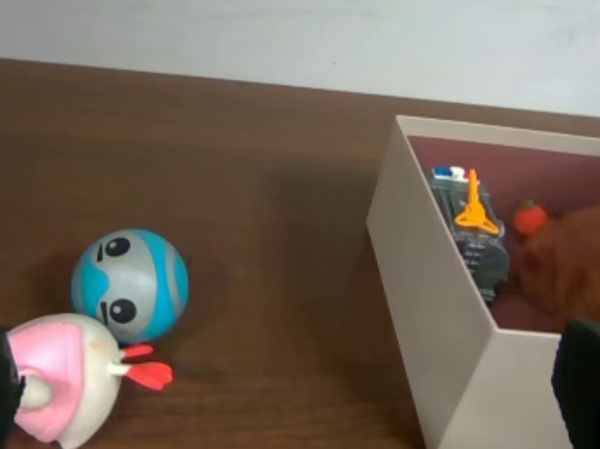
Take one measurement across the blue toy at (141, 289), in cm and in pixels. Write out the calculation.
Physical span ≈ 5.6 cm
Endpoints: (87, 251), (179, 316)
Span in pixels = √((179 - 87)² + (316 - 251)²) = 113 px
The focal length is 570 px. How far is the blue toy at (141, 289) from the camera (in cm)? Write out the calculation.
Distance = focal length · physical span / span in pixels = 570 · 5.6 / 113 = 28.2 cm
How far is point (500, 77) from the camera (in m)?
0.663
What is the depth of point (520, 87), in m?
0.672
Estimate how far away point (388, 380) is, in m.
0.308
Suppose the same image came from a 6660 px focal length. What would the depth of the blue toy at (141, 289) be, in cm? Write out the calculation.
Distance = focal length · physical span / span in pixels = 6660 · 5.6 / 113 = 330.1 cm
